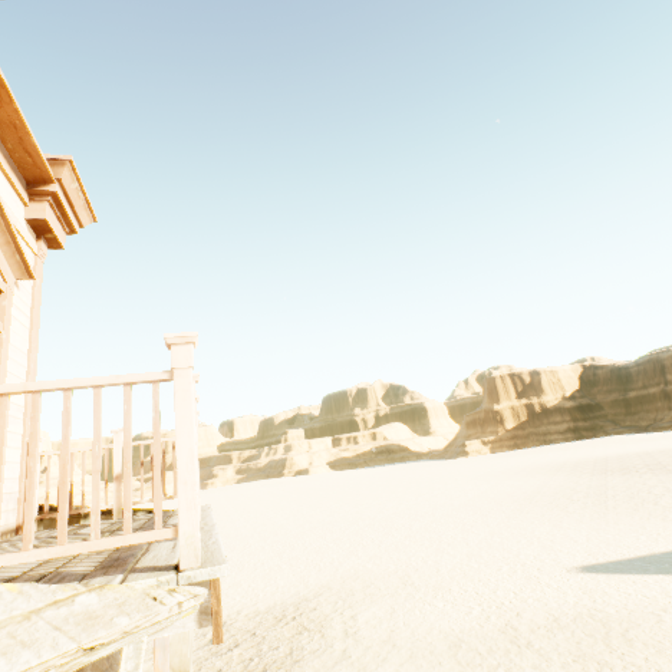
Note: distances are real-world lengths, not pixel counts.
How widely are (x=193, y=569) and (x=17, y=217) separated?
5.39m

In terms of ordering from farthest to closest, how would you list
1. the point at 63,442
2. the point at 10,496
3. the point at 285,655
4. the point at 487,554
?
the point at 487,554
the point at 285,655
the point at 10,496
the point at 63,442

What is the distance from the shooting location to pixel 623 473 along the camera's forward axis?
34681mm

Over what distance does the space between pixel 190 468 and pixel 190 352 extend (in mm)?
547

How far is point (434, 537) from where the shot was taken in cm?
2045

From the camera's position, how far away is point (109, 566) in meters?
2.36

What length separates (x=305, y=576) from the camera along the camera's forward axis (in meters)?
16.6

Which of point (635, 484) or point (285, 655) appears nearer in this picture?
point (285, 655)

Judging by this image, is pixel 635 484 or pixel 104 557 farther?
pixel 635 484

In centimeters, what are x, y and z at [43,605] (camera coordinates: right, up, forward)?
(-105, -95, 166)

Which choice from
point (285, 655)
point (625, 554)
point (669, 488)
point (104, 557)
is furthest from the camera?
point (669, 488)

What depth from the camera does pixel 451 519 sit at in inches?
970

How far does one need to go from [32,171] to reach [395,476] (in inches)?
2637

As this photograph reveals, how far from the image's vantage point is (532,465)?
52.6m

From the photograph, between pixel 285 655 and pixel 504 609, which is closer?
pixel 285 655

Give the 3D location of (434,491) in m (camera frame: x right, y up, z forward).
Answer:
(7.87, -12.53, 39.09)

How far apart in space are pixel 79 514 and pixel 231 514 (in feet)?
130

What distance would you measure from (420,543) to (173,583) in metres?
19.6

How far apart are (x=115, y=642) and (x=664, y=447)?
64942mm

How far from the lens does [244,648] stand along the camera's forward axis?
1080 cm

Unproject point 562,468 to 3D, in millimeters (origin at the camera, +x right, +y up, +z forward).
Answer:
(20563, -11942, 44375)

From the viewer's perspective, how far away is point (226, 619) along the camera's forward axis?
42.6ft

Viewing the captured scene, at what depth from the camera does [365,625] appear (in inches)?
445
